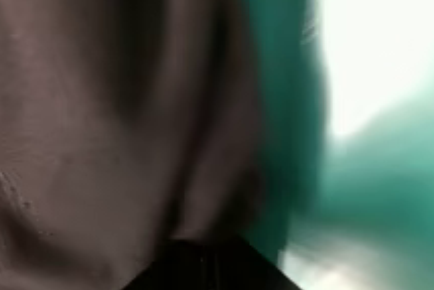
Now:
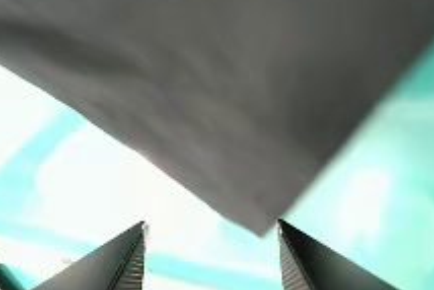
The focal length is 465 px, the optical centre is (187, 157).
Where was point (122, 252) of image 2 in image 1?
on the gripper
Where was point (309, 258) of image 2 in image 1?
on the gripper
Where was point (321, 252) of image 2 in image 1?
on the gripper
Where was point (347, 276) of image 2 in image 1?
on the gripper
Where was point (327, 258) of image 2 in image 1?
on the gripper
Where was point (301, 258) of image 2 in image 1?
on the gripper
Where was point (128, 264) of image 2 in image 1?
on the gripper
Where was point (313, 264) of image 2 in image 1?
on the gripper
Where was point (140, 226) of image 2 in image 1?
on the gripper
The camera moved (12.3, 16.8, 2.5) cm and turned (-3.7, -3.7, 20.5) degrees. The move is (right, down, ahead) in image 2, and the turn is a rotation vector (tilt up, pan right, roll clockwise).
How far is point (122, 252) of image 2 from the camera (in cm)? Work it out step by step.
Match in image 1: it moves with the camera, so can't triangulate
Depth by eye ~ 13.7 cm
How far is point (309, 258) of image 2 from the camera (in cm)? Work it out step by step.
Match in image 1: it moves with the camera, so can't triangulate
Depth by eye ~ 12.8 cm
